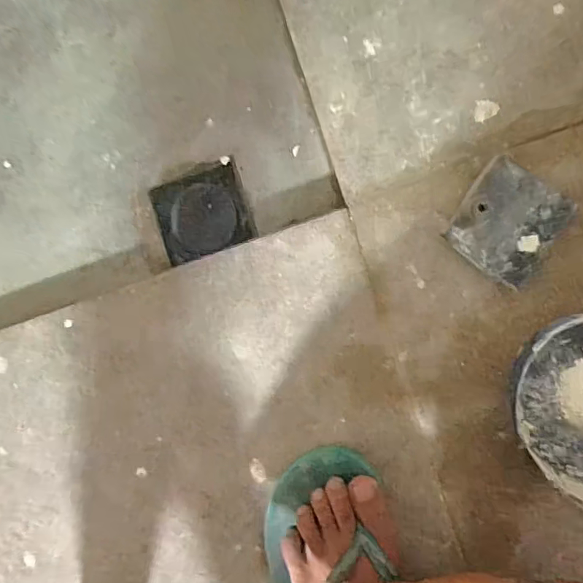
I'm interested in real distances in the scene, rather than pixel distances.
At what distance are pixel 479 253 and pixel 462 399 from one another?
0.408ft

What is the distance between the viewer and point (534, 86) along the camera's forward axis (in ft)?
1.22

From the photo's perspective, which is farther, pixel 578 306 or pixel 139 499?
pixel 139 499

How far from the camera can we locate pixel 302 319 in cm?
41.6

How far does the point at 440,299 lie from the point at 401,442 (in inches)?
5.08

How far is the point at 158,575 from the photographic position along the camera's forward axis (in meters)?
0.46

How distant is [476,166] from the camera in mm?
385

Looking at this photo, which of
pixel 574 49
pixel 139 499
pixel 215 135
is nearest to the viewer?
pixel 574 49

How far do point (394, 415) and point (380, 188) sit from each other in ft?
0.64

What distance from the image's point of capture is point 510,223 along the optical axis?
37.1cm

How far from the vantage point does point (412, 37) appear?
0.39 m

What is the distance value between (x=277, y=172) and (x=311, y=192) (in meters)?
0.04

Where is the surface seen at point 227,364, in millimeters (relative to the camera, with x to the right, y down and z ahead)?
(-58, 66, 429)

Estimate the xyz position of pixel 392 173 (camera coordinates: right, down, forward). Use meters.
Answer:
(0.085, -0.099, 0.396)

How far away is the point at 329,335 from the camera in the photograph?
413mm

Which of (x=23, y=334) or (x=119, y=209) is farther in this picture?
(x=119, y=209)

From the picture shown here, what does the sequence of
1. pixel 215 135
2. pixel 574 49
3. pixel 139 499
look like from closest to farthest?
pixel 574 49, pixel 139 499, pixel 215 135

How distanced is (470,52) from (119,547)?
1.785 ft

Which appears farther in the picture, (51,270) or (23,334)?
(51,270)

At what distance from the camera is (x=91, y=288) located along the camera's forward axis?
0.55 metres

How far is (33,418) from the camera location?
46.6 centimetres

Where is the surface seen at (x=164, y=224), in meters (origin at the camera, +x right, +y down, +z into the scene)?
(-0.143, -0.076, 0.531)

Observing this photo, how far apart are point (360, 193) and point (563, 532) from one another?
1.077 feet
